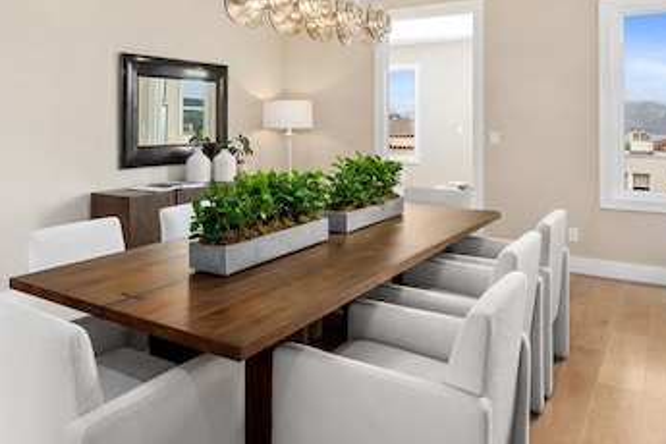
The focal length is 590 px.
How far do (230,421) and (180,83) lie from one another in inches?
152

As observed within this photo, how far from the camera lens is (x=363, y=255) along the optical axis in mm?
2344

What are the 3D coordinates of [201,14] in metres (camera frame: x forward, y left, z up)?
(5.15, 1.21, 1.91)

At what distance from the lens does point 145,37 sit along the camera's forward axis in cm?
454

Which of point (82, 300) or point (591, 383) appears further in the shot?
point (591, 383)

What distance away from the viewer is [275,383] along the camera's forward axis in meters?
1.70

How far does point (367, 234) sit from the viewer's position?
2804mm

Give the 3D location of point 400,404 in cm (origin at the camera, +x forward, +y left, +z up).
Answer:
(154, -15, -44)

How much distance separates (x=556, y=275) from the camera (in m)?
3.02

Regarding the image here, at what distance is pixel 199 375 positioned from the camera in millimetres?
1520

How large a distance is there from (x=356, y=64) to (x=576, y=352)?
3.51 meters

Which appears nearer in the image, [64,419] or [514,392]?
[64,419]

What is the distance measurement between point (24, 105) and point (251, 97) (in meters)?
2.70

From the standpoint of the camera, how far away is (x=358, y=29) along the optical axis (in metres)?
3.35

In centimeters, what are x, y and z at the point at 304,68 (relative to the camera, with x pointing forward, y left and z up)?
(632, 34, 167)

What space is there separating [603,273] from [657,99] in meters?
1.43

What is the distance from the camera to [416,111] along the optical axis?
8.82m

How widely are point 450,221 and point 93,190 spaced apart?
2.61 metres

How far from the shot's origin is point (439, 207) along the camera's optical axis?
3664 mm

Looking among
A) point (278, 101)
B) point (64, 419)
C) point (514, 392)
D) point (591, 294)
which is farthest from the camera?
point (278, 101)

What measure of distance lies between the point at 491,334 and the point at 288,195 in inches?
42.7

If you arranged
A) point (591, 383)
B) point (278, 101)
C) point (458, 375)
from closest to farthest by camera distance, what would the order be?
1. point (458, 375)
2. point (591, 383)
3. point (278, 101)

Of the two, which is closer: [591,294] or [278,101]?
[591,294]
